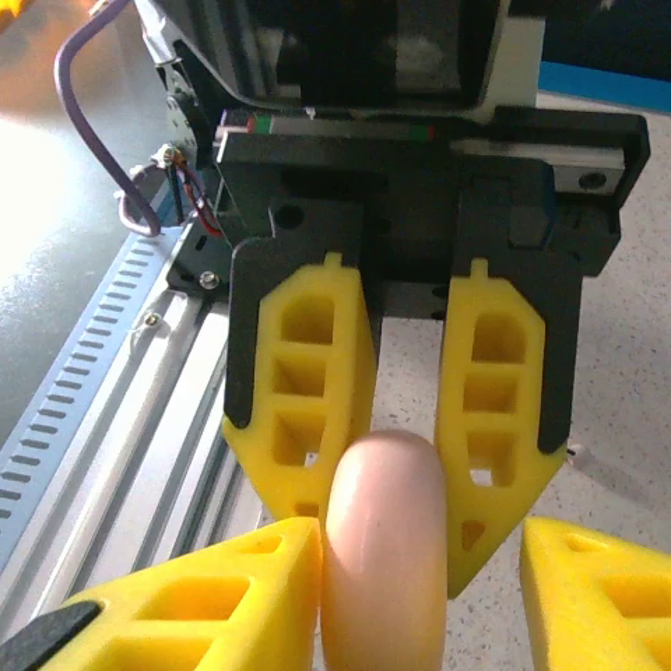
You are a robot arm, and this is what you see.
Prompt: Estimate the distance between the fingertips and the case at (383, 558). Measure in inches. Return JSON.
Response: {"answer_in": 0.5}

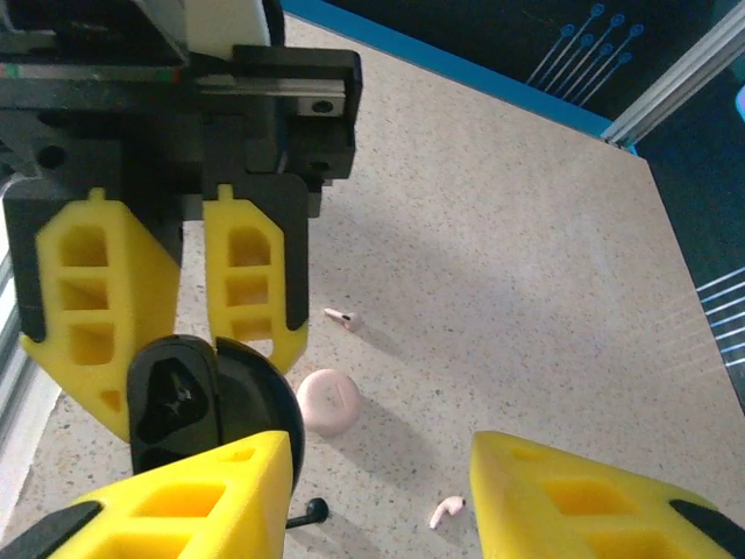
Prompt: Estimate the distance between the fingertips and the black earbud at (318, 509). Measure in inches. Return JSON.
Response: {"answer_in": 9.9}

